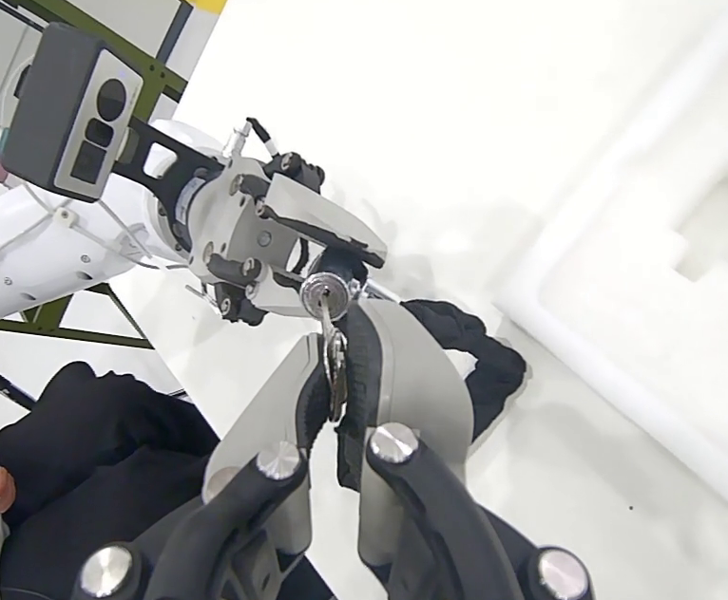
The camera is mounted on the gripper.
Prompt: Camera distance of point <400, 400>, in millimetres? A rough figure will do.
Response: 97 millimetres

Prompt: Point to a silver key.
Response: <334, 368>

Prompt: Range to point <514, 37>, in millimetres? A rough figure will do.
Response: 334 millimetres

